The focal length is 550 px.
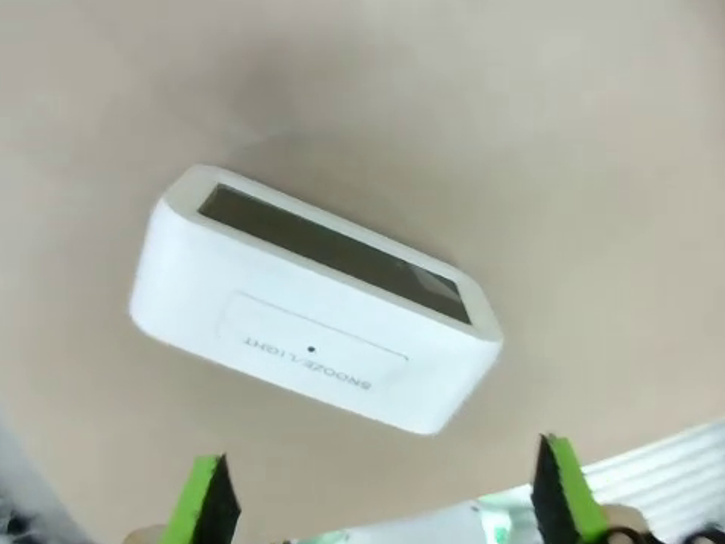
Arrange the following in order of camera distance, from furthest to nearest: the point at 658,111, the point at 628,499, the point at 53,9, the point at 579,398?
the point at 628,499, the point at 579,398, the point at 658,111, the point at 53,9

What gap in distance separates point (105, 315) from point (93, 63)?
0.126 meters

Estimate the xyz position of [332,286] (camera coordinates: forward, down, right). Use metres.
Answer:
(0.182, 0.005, -0.010)

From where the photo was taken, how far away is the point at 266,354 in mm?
190

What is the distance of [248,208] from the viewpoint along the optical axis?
8.10 inches

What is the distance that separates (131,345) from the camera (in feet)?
0.879

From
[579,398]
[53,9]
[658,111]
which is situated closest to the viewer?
[53,9]

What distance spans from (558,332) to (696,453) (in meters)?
0.386

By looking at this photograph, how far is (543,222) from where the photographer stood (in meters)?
0.253

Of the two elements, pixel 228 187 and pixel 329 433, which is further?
pixel 329 433

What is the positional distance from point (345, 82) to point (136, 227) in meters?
0.118

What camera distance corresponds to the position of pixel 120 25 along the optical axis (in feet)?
0.689

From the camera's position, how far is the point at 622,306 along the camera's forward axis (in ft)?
0.890

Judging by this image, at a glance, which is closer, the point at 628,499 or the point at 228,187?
the point at 228,187

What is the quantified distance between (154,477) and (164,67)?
0.766 ft

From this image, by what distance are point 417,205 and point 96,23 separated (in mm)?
169

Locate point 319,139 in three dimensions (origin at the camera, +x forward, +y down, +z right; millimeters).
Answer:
(235, -58, -18)

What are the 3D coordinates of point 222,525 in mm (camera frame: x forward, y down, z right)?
(117, 59, -33)

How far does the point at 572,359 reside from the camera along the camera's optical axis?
11.10 inches

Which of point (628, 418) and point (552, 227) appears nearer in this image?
point (552, 227)

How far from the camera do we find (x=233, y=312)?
18.4 cm

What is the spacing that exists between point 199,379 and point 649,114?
0.264m

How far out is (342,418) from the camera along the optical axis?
0.290 m
